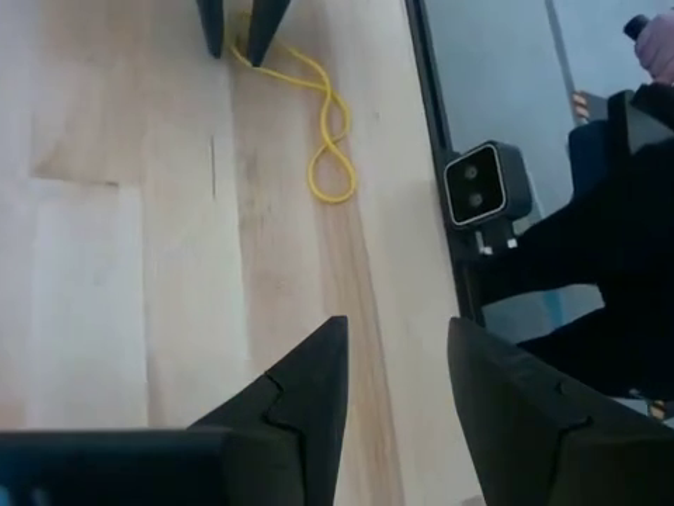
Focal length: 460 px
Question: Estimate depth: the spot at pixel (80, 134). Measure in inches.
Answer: ~8.4 inches

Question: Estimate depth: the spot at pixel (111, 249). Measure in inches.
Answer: ~8.2 inches

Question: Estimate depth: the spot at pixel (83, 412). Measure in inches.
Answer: ~7.4 inches

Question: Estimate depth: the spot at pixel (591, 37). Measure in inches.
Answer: ~88.4 inches

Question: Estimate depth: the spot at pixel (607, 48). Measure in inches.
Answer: ~90.6 inches

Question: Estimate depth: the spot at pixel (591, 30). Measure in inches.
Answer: ~89.1 inches

